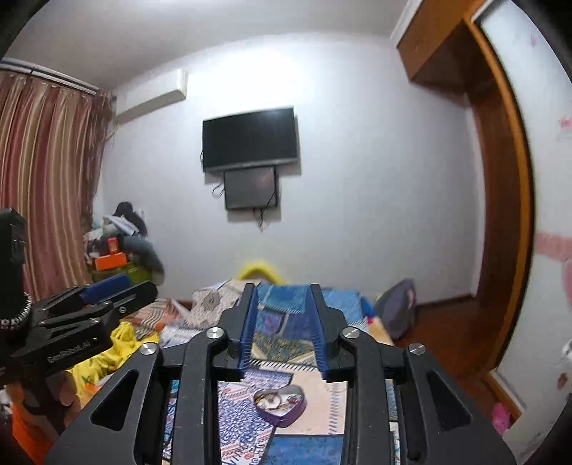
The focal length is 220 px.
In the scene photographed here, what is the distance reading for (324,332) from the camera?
3.25 inches

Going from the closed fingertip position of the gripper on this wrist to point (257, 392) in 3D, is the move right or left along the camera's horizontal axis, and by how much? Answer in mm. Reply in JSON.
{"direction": "left", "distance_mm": 43}

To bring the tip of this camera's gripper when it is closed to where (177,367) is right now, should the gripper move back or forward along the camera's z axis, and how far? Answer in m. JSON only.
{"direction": "back", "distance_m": 0.063}

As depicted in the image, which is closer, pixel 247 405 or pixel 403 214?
pixel 247 405

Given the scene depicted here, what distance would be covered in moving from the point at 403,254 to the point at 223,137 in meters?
1.689

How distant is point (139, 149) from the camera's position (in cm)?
170.7

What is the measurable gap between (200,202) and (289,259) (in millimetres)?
849

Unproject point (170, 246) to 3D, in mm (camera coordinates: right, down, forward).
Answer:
(-951, 84, 1794)

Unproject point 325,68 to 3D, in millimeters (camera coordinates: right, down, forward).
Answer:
(395, -1408, 1421)

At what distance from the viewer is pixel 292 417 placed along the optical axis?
30.3cm

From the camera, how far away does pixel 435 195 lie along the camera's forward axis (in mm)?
1475

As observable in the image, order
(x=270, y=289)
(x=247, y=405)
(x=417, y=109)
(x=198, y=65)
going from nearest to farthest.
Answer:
(x=247, y=405)
(x=270, y=289)
(x=417, y=109)
(x=198, y=65)

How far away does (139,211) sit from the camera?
178.1 centimetres

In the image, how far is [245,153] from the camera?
1.539 metres

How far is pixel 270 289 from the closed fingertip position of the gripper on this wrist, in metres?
0.965

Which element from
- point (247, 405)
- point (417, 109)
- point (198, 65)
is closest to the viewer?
point (247, 405)

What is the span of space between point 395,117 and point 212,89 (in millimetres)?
1567

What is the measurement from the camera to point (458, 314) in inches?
55.19

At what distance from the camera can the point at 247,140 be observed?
1523 millimetres

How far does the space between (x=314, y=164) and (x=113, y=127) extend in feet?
7.196

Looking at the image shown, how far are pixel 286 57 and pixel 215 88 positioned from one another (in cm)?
67.7

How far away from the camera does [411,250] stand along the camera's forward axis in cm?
157.1

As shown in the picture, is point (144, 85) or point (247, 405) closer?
point (247, 405)

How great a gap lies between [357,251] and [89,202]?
2.623 metres

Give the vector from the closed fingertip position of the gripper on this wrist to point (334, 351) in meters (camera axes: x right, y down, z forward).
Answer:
(0.021, 0.008, -0.054)

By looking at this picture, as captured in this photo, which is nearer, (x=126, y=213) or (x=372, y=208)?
(x=372, y=208)

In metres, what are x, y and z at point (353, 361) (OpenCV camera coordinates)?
(0.028, 0.047, 0.071)
